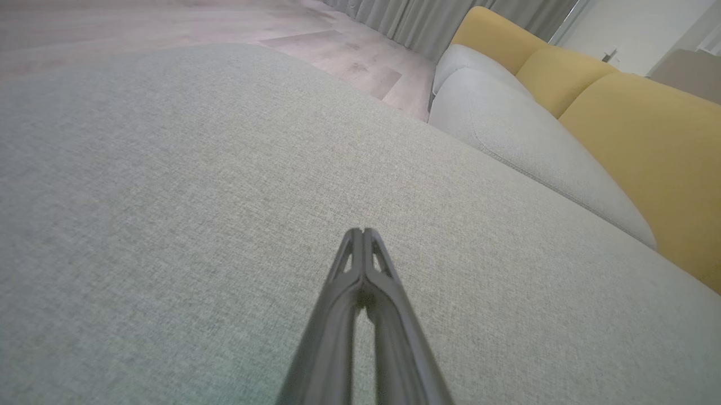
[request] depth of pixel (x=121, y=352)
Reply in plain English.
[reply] Pixel (x=121, y=352) lies at roughly 10.9 cm from the camera.
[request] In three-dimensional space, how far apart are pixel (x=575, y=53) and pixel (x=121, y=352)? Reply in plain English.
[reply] The estimated distance from pixel (x=121, y=352) to pixel (x=575, y=53) is 230.2 cm.
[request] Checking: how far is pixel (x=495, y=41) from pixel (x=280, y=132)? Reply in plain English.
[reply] The vector from pixel (x=495, y=41) to pixel (x=280, y=132) has a length of 274.6 cm.
